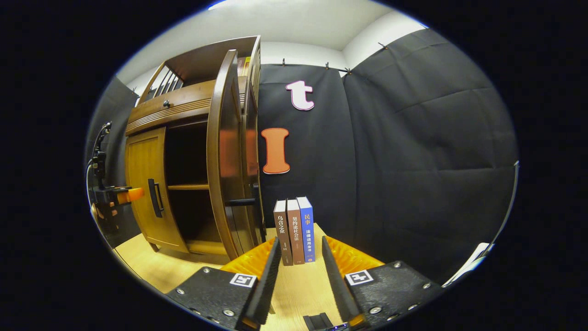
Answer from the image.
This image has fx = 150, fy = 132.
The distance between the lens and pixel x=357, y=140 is 96.7 cm.
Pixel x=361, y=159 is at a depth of 94.0 cm.
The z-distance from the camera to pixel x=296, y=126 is 94.2 cm.
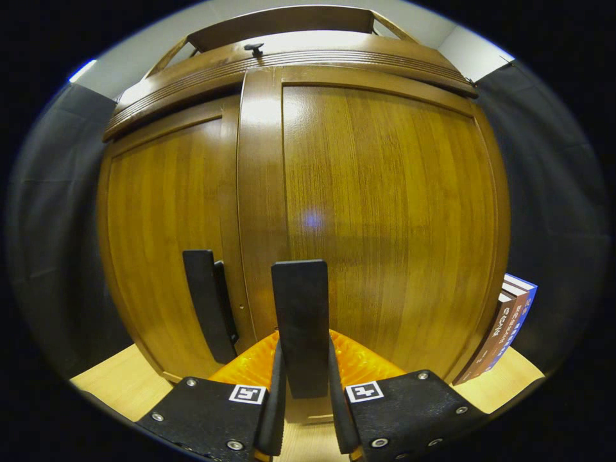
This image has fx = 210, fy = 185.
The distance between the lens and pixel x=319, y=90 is 14.3 cm.
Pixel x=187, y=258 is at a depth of 15.7 cm.
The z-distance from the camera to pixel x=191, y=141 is 18.1 cm.
